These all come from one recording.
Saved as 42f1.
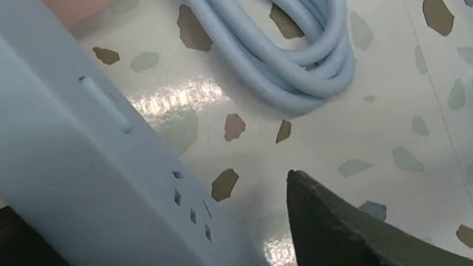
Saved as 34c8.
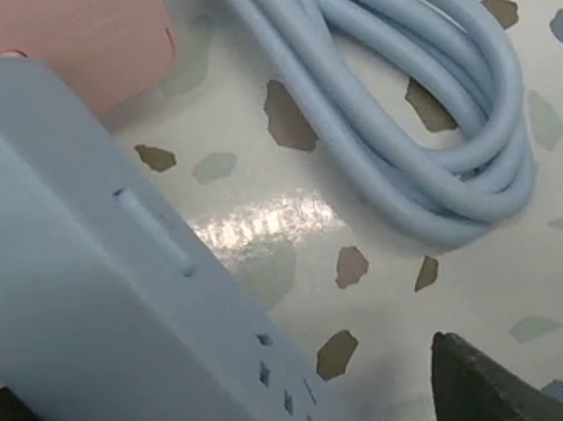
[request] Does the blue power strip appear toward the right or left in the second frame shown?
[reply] Left
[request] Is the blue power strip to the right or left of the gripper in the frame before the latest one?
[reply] Left
